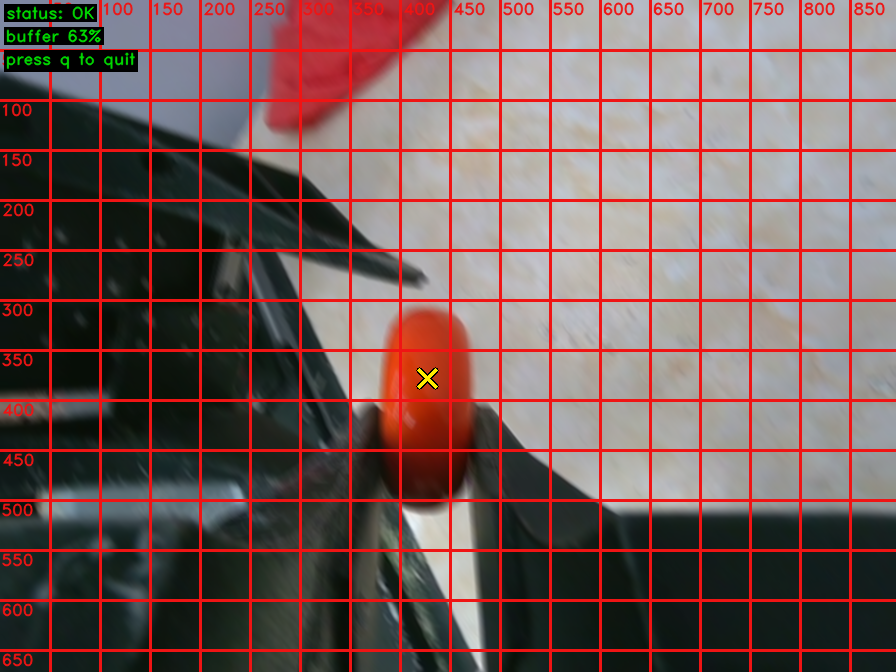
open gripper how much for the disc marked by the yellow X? Approximately 19 millimeters.
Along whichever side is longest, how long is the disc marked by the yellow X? Roughly 45 millimeters.
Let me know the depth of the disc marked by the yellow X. It's roughly 114 millimeters from the lens.
